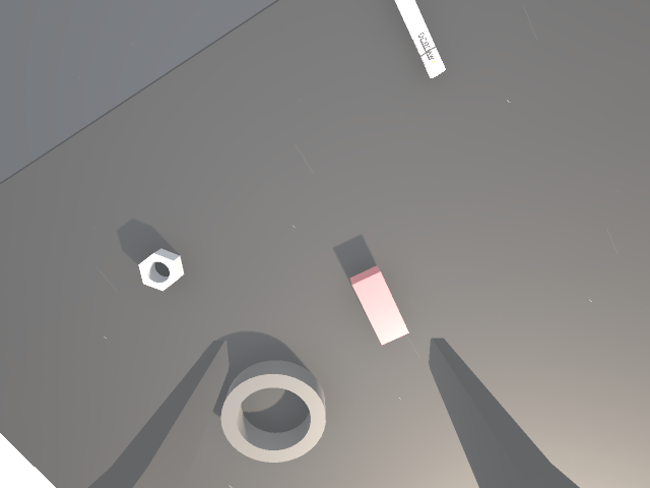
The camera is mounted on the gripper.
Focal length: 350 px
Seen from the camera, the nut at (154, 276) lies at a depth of 330 mm.
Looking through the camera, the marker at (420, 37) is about 283 mm away.
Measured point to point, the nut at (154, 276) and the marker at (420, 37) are 316 mm apart.
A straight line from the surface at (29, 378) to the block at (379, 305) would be 369 mm long.
